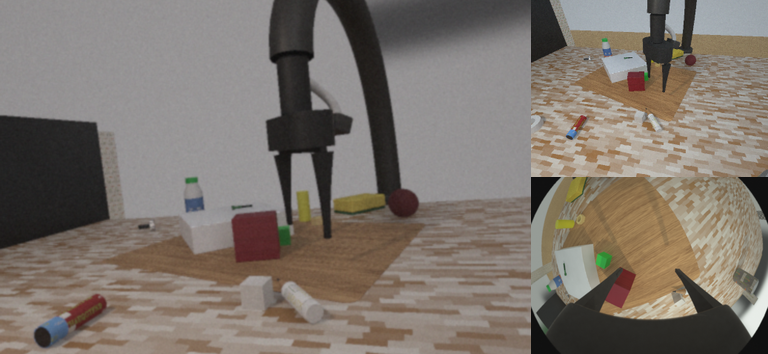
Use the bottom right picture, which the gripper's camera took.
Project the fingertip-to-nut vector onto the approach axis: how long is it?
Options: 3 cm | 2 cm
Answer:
3 cm
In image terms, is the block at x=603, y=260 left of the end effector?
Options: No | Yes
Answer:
Yes
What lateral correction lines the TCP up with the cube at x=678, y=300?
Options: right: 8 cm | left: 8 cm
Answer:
right: 8 cm
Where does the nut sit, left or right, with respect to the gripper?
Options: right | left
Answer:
left
